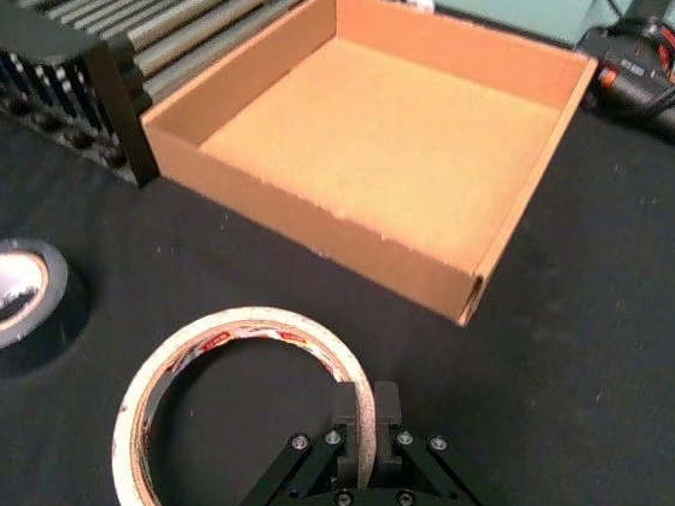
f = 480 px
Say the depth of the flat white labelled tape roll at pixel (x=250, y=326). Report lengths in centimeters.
19.9

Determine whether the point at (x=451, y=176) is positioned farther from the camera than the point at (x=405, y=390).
Yes.

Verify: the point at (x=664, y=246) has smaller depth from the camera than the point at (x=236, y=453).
No.

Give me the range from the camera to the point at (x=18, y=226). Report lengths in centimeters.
26.3

